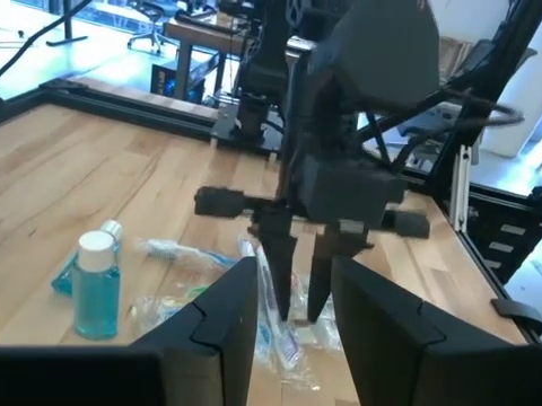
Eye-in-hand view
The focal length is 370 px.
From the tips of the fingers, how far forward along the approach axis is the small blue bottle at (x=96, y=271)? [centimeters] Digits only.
13

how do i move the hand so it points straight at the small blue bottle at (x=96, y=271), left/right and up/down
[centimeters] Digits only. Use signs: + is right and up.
(-13, -7)

